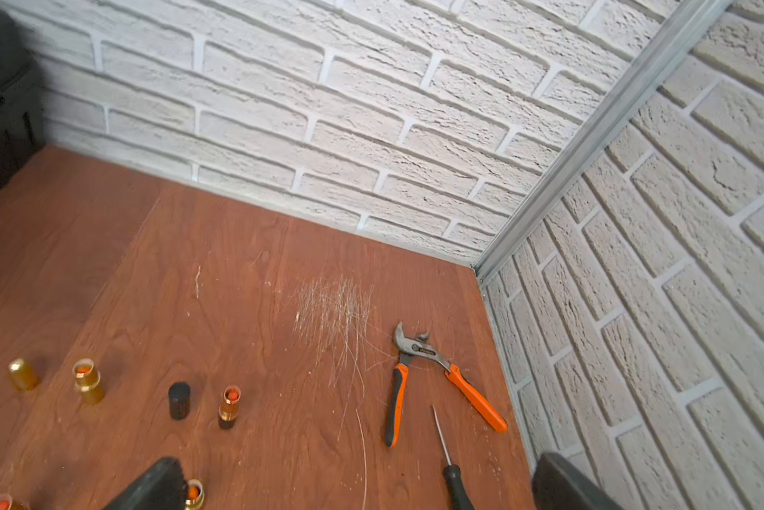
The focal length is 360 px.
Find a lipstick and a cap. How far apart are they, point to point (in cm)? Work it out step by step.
Lipstick: pixel (230, 406), depth ≈ 36.1 cm
Cap: pixel (178, 398), depth ≈ 35.2 cm
Difference in the image plane ≈ 4.9 cm
Depth difference = 36.1 − 35.2 = 0.9 cm
Total distance = √(difference in the image plane² + depth difference²) = √(4.9² + 0.9²) = 5.0 cm
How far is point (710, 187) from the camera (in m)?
0.363
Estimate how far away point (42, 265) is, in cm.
43.1
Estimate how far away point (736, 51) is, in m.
0.363
